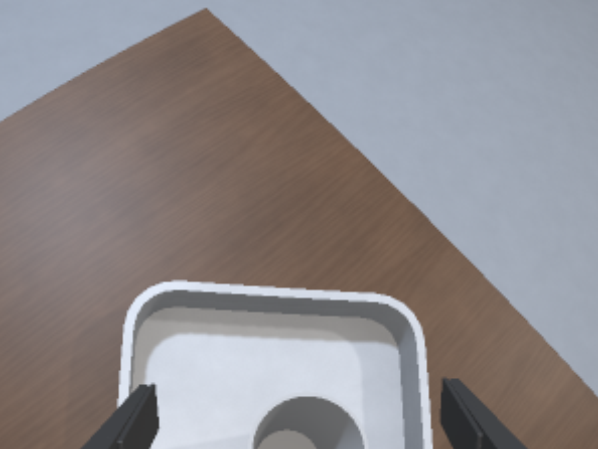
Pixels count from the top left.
**What distance separates the surface at (x=315, y=347) from the surface at (x=431, y=152)?
a: 58.2 cm
b: 30.3 cm
c: 111.7 cm**
c

**What distance separates the surface at (x=393, y=395) from the surface at (x=200, y=407)?
a: 16.3 cm
b: 7.8 cm**
a

**What distance separates the surface at (x=129, y=162) from the surface at (x=584, y=33)?
a: 190.5 cm
b: 87.2 cm**
a

**The surface at (x=315, y=347) — depth?
a: 15.8 cm
b: 52.0 cm
c: 28.7 cm**
b

**I need to know: is the surface at (x=393, y=395) nearer the camera than the surface at (x=584, y=33) is?
a: Yes
b: No**
a

**What's the distance to the surface at (x=200, y=407) from the camera position?
a: 27.9 cm
b: 47.7 cm**
b

**Tell me how far into the scene the surface at (x=129, y=162) sits, measured from the camera.
a: 85.2 cm
b: 56.7 cm**
b

**Camera-to-surface at (x=67, y=419) range?
a: 71.1 cm
b: 28.8 cm
c: 45.2 cm
d: 18.3 cm**
c

